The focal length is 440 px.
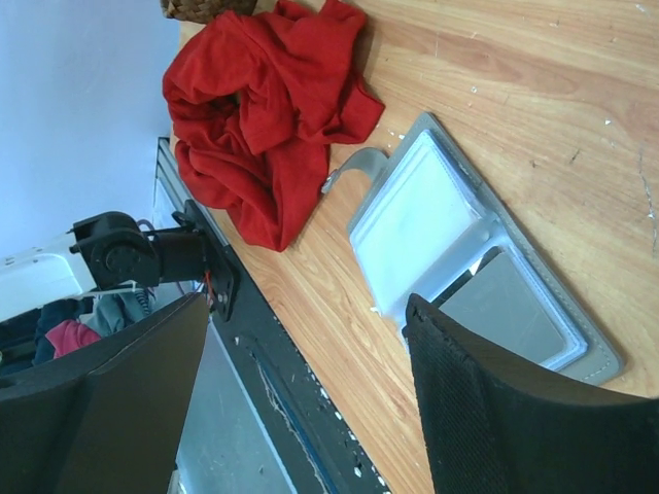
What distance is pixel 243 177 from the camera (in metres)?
0.389

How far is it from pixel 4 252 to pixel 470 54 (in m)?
0.815

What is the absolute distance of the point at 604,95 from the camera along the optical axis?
6.86 inches

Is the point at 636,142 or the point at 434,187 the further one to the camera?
the point at 434,187

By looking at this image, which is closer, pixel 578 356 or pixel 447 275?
pixel 578 356

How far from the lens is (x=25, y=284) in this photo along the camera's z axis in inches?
17.55

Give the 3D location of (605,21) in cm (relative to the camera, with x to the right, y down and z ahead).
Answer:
(10.8, -8.8, 17.2)

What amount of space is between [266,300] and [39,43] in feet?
1.658

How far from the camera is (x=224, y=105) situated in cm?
43.5

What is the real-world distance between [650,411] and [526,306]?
0.165 meters

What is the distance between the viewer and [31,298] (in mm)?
453

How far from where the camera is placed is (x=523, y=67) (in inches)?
7.95

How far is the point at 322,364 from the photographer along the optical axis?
0.363 m

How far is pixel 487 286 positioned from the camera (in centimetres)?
21.3

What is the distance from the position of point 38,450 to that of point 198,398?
65.4 cm

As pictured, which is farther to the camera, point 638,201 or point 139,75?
point 139,75

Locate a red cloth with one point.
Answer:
(279, 112)

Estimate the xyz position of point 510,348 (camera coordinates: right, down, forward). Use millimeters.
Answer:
(82, 46, 204)
